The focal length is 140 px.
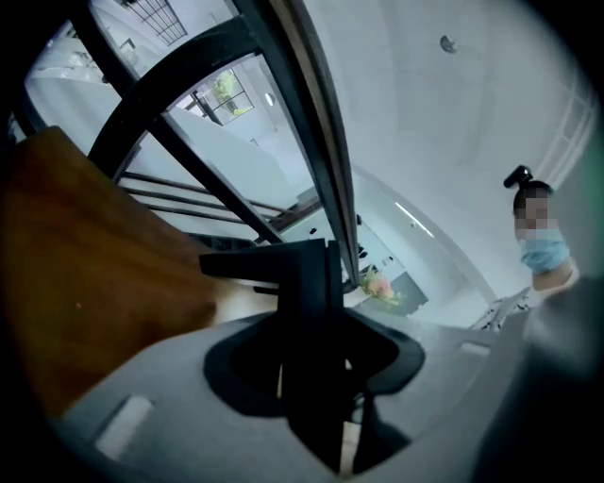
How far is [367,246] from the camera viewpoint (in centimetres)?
417.8

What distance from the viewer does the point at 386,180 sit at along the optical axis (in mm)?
2162

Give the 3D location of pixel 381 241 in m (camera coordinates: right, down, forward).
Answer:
(2.439, 0.018, 4.249)

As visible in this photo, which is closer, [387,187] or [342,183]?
[342,183]

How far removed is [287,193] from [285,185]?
0.578 feet

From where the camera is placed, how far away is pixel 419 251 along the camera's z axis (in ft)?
10.396

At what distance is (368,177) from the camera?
8.152 feet

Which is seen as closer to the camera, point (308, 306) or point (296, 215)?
point (308, 306)

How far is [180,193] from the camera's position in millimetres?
1295

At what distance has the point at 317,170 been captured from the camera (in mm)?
310

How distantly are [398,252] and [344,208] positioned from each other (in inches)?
171.39

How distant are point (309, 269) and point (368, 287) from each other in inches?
26.07

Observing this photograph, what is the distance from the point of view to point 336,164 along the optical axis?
0.298m

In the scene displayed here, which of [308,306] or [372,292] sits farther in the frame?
[372,292]

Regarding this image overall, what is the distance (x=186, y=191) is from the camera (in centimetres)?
133.8

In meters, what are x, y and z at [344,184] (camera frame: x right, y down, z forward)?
(0.103, -0.147, 0.351)

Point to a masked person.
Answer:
(543, 246)

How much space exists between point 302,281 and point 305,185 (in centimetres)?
377.0
